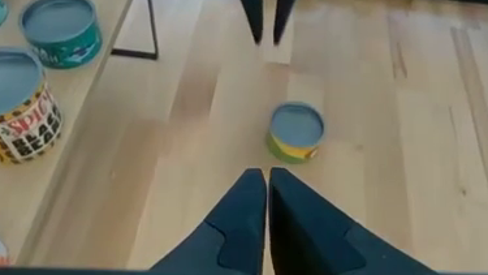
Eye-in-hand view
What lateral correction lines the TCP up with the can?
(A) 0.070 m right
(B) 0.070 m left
(A)
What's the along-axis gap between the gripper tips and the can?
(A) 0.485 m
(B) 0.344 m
(B)
